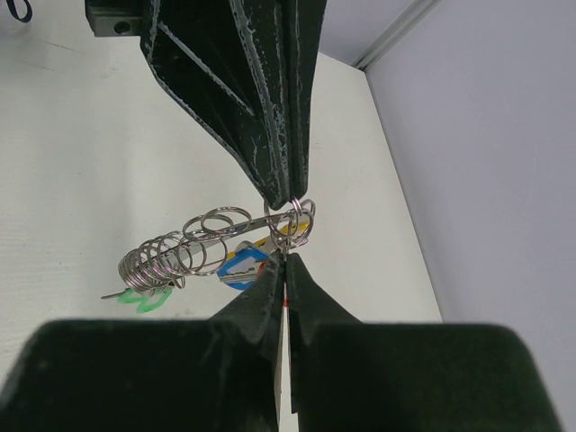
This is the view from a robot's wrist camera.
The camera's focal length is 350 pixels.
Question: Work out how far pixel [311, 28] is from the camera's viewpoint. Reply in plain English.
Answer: The depth of pixel [311, 28] is 0.120 meters.

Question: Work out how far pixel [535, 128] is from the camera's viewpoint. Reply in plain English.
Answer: The scene depth at pixel [535, 128] is 0.587 meters.

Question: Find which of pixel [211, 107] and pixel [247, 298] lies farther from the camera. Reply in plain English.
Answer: As for pixel [211, 107] and pixel [247, 298], the farther away is pixel [211, 107].

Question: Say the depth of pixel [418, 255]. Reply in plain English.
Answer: The scene depth at pixel [418, 255] is 0.709 meters.

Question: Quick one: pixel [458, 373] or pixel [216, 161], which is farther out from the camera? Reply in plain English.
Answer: Between pixel [216, 161] and pixel [458, 373], the more distant from the lens is pixel [216, 161].

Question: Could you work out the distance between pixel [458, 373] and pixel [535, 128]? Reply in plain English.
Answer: The vector from pixel [458, 373] to pixel [535, 128] has a length of 0.707 meters.

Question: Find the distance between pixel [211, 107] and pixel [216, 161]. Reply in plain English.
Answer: The distance of pixel [211, 107] from pixel [216, 161] is about 0.372 meters.

